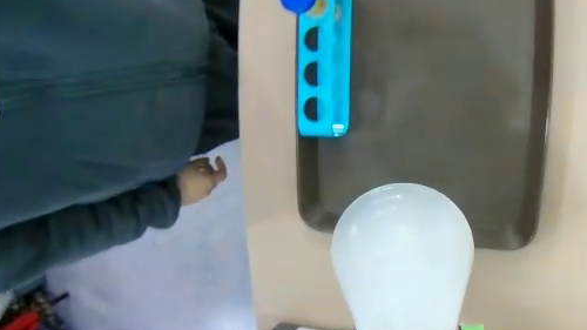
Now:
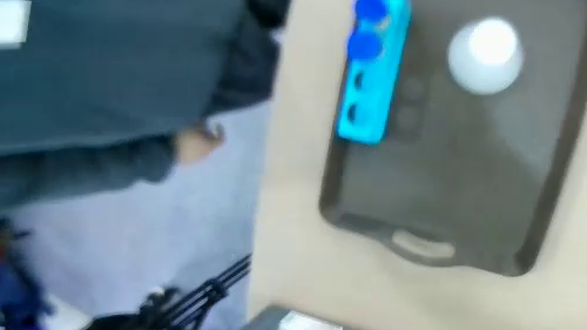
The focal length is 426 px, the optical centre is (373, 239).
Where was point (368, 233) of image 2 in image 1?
hidden
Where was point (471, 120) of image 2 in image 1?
[435, 90]
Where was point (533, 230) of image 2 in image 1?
[528, 194]
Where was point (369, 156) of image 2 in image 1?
[340, 151]
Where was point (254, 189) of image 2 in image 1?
hidden
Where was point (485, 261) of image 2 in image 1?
[483, 237]
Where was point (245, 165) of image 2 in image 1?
hidden
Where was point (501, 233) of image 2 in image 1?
[495, 203]
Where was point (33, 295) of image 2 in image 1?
out of view
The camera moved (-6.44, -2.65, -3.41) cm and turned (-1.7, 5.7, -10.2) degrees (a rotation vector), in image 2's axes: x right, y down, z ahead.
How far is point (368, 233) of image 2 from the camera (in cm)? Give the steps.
In image 1: hidden, so can't triangulate
Estimated depth: about 54.8 cm
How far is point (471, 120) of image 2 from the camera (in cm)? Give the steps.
In image 1: (435, 90)
Lens distortion: too large to triangulate
Estimated depth: about 49.5 cm
